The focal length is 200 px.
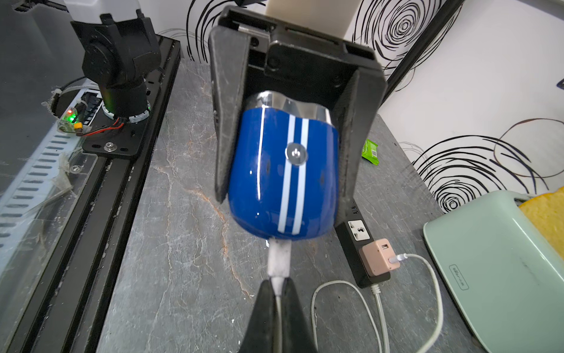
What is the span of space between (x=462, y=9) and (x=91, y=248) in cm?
97.7

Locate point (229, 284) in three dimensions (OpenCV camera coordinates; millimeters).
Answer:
(-71, 134, 264)

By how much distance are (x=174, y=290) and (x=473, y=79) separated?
31.78 inches

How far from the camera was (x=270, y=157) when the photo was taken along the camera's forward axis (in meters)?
0.084

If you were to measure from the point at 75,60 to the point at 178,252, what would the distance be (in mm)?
422

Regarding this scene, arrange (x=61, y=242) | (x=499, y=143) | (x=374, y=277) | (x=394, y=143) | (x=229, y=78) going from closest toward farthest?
(x=229, y=78)
(x=61, y=242)
(x=374, y=277)
(x=499, y=143)
(x=394, y=143)

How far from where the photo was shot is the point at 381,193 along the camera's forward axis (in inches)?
19.79

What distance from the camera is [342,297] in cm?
31.4

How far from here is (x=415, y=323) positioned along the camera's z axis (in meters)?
0.335

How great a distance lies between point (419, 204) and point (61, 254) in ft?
2.247

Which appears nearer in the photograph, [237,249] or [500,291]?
[237,249]

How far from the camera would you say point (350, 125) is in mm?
110

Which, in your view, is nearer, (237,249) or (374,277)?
(237,249)

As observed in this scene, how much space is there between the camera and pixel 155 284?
236 millimetres

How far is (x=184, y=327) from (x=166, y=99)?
15.81 inches

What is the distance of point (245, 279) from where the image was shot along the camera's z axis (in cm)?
27.6

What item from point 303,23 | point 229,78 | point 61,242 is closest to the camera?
point 229,78

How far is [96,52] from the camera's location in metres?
0.239

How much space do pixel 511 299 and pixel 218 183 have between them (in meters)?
0.467

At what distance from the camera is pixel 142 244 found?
253 mm

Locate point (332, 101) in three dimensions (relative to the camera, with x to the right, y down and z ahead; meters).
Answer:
(0.034, -0.048, 0.137)

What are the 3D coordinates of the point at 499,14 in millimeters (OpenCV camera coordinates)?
(541, -376, 509)
